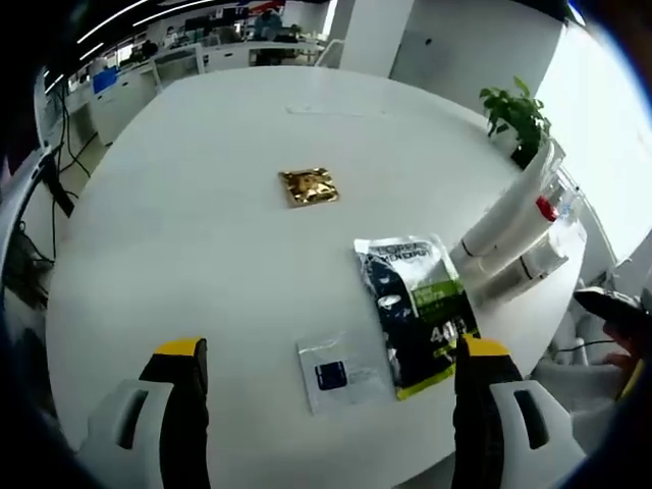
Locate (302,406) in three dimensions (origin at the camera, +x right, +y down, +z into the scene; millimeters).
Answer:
(-22, 125, 129)

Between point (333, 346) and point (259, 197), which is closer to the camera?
point (333, 346)

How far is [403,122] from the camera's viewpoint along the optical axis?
0.455 metres

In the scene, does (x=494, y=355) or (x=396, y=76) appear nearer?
(x=494, y=355)

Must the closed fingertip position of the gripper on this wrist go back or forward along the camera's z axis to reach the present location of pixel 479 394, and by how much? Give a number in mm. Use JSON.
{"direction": "back", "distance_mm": 77}

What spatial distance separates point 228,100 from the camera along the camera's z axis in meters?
0.396

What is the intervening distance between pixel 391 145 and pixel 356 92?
0.339m

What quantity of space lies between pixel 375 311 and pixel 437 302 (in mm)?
69

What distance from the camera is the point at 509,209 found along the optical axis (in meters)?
0.143

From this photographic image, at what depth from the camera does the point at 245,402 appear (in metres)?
0.122

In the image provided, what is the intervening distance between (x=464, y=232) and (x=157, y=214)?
407 mm

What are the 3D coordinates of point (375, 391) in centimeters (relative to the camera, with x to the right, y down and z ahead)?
(3.7, 12.2, 14.3)

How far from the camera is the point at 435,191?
12.08 inches

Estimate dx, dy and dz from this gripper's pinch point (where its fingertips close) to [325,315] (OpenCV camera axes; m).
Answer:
(-0.001, 0.010, 0.051)

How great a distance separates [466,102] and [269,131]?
2.793 meters

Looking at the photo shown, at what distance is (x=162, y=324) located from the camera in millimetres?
138

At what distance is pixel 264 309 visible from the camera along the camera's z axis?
0.552 feet

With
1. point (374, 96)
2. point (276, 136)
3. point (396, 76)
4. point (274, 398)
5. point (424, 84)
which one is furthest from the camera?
point (396, 76)

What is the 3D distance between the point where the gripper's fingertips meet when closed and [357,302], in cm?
6.8

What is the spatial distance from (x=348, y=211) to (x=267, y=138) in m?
0.191

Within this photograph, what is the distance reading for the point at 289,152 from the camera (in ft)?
0.959

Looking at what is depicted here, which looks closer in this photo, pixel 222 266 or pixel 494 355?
pixel 494 355

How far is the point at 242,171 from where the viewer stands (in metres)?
0.254

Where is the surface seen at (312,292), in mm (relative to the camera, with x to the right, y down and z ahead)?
(-16, 43, 184)

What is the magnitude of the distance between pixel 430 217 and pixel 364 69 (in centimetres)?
285.2

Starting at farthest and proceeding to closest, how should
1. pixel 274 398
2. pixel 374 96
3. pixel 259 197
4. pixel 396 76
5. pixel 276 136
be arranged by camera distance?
1. pixel 396 76
2. pixel 374 96
3. pixel 276 136
4. pixel 259 197
5. pixel 274 398

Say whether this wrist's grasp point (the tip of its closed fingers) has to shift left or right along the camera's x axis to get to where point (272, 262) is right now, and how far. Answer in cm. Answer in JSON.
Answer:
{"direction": "left", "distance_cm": 5.1}
